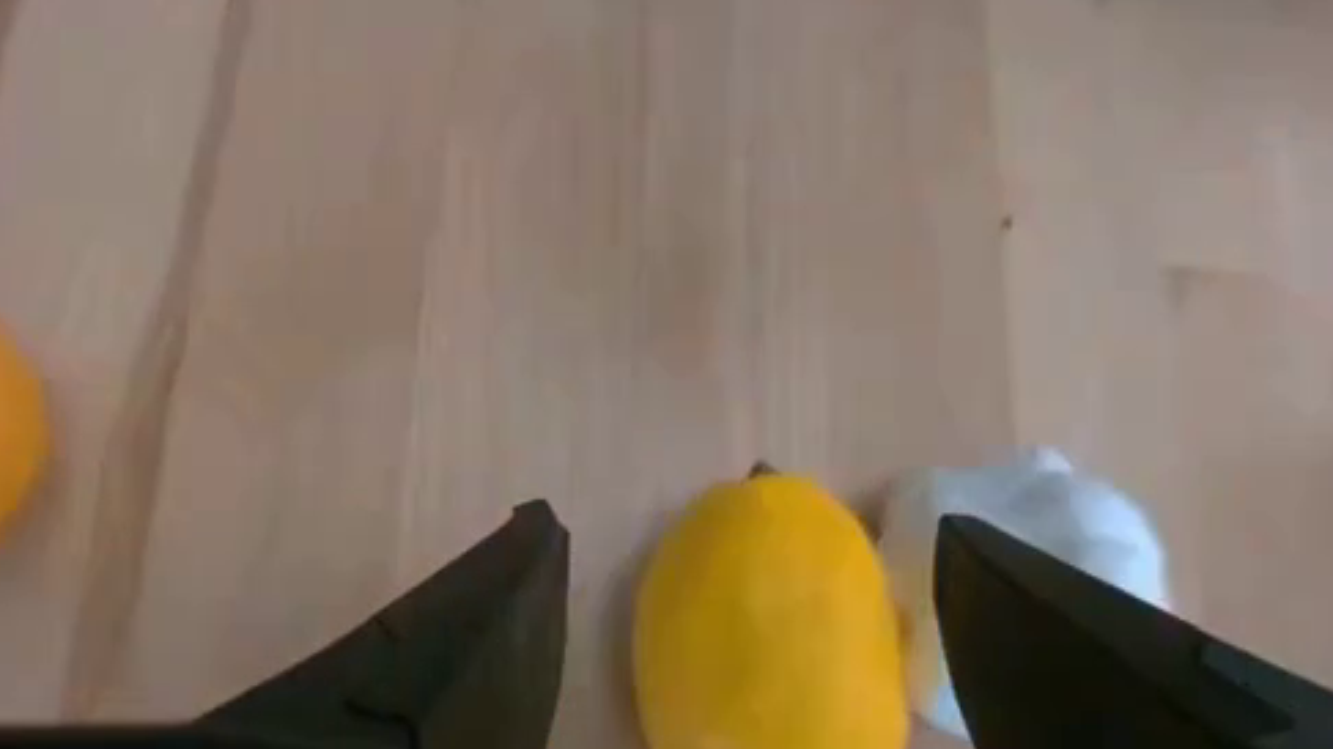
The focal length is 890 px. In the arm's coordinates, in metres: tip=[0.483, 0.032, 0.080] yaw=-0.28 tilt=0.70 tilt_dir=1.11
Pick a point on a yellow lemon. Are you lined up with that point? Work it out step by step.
Yellow lemon: pixel (763, 621)
Spot straight below the gripper: (695, 590)
Error right in the image ≈ 0.011 m
Error up in the image ≈ -0.006 m
Image right, in the arm's axes = (cos(yaw), sin(yaw)) = (cos(-0.28), sin(-0.28)) = (0.961, -0.276)
Image up, in the arm's axes = (-sin(yaw), cos(yaw)) = (0.276, 0.961)
Move = error right × image right + error up × image up = 0.011 × (0.961, -0.276) + (-0.006) × (0.276, 0.961) = (0.009, -0.009) m
Target = tip + move = (0.483, 0.032) + (0.009, -0.009) = (0.492, 0.023) m
Distance to move = √(0.009² + (-0.009)²) = 0.013 m
Lined up (within 0.02 m)? 0.013 < 0.02, so yes
